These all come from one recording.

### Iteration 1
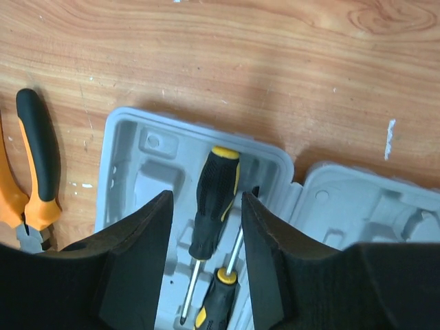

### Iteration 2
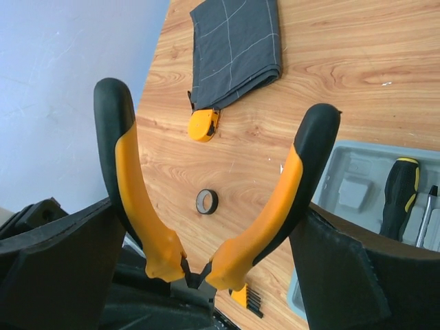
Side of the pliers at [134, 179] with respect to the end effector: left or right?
left
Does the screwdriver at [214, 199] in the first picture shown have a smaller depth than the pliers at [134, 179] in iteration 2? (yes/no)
no
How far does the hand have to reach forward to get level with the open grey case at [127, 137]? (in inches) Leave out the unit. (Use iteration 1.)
1.8
